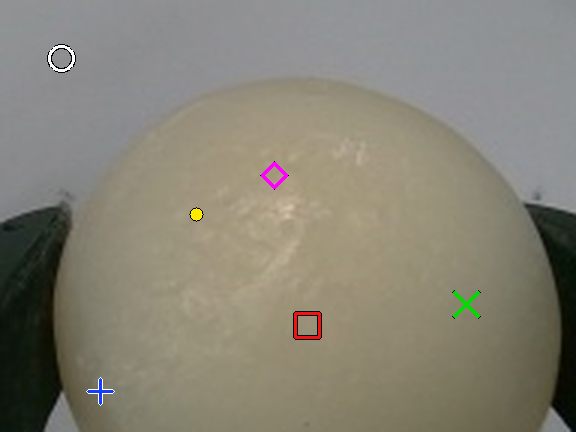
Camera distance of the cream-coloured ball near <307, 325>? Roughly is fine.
7 centimeters.
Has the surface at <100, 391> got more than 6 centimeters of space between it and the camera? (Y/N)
Y.
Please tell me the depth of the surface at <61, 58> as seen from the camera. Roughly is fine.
19 centimeters.
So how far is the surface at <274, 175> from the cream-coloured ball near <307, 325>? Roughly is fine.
2 centimeters.
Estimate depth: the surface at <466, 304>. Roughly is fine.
8 centimeters.
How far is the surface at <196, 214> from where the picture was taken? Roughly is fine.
8 centimeters.
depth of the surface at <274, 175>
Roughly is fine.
8 centimeters.
